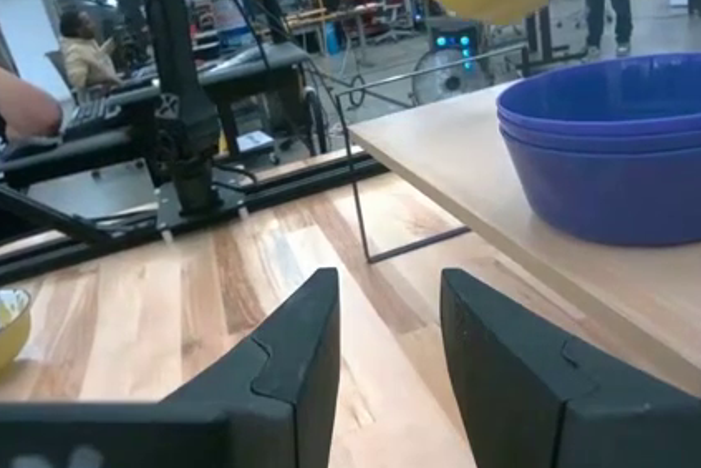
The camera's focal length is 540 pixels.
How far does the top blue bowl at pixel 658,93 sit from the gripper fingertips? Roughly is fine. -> 24 centimetres, roughly.
